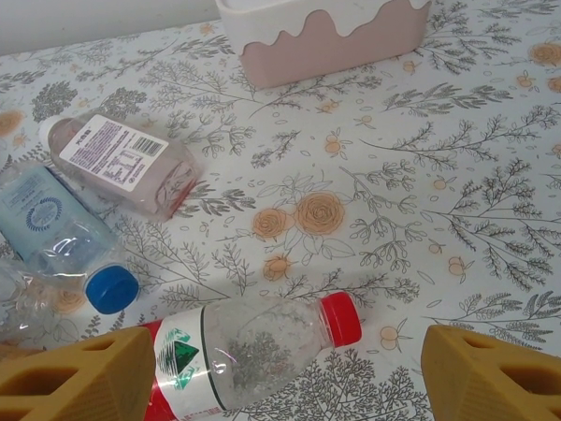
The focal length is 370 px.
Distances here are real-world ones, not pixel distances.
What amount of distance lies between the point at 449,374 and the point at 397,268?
0.189 m

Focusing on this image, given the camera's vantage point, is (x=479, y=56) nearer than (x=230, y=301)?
No

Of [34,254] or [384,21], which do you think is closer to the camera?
[34,254]

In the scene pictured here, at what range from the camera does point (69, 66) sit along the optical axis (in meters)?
0.457

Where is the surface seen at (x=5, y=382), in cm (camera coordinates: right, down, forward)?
(-5.0, 3.1, 6.7)

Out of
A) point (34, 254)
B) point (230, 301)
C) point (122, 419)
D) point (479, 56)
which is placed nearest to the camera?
point (122, 419)

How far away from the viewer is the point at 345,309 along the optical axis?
0.714 feet

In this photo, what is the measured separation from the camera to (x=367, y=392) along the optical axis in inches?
9.02

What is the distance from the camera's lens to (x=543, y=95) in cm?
30.7

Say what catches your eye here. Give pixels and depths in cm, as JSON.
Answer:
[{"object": "blue-capped bottle", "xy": [61, 230], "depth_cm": 27.0}, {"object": "pink bottle", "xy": [126, 165], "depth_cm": 30.4}]

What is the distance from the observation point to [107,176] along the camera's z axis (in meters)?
0.302

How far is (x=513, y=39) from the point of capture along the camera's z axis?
34.2 cm

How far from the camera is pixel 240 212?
0.309 meters

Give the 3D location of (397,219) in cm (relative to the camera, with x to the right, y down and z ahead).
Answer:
(9.0, 0.7, 28.0)

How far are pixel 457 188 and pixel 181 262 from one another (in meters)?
0.225

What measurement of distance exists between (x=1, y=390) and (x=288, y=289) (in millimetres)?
214

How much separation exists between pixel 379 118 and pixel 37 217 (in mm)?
290

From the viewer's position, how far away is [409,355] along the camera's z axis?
0.770 ft
